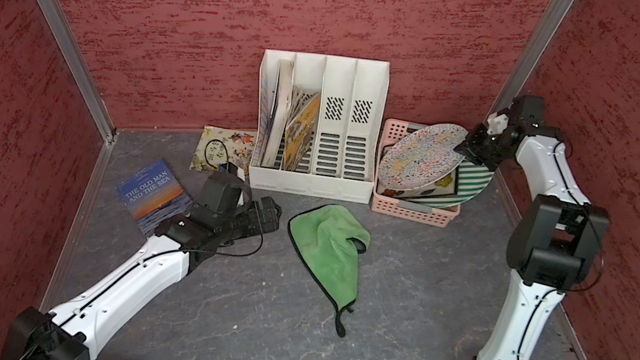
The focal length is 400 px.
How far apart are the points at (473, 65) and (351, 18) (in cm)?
38.1
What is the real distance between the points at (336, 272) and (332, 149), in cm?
39.5
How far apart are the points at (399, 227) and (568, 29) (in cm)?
61.0
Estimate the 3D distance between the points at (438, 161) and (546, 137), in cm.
30.6
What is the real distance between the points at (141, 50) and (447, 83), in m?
0.853
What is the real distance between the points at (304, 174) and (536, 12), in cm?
69.1
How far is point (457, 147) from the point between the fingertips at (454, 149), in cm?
1.4
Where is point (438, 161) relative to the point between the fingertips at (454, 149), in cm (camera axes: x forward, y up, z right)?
0.6, -2.9, -3.9
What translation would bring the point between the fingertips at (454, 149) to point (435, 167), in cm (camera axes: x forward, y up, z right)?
-0.5, -4.5, -5.0
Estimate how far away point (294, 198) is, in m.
1.062
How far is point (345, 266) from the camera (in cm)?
93.1
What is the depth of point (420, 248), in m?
0.988
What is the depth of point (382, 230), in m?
1.007
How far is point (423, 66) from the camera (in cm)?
109.1
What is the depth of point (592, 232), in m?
0.559
